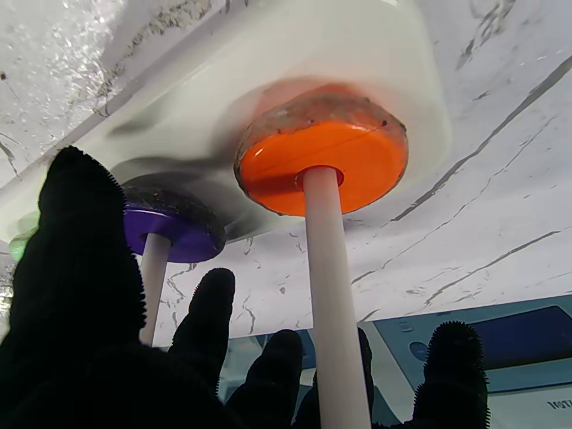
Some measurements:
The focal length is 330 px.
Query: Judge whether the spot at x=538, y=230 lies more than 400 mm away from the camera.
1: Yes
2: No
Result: 2
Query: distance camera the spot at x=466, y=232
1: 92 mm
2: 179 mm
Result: 2
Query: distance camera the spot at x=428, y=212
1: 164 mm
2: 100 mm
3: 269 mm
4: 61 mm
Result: 1
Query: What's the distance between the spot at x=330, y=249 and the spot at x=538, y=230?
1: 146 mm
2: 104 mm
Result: 1
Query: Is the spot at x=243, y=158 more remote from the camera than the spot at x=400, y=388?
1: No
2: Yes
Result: 1
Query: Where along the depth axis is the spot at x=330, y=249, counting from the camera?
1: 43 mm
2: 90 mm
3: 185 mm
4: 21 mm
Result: 2
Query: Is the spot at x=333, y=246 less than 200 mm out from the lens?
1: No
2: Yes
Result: 2
